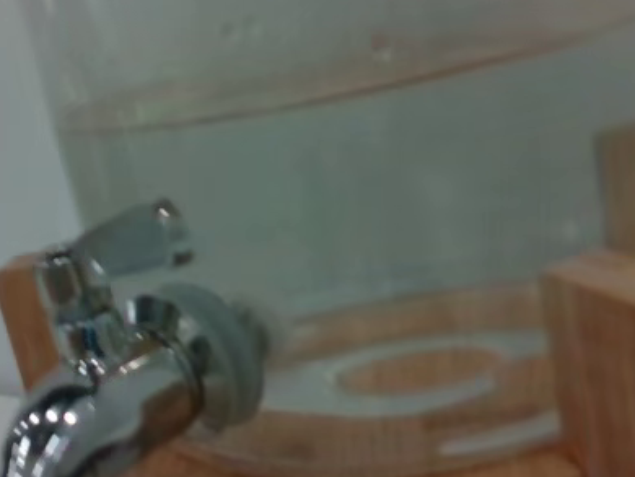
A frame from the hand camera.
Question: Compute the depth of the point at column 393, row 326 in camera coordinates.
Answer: Approx. 20.3 centimetres

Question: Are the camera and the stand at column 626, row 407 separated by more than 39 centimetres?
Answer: Nope

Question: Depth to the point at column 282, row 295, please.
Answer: Approx. 20.3 centimetres

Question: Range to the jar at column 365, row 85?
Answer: Approx. 18.6 centimetres

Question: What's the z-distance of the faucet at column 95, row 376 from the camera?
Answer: Approx. 18.9 centimetres

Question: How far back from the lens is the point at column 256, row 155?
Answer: Approx. 19.1 centimetres

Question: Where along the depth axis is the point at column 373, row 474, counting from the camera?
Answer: Approx. 20.4 centimetres

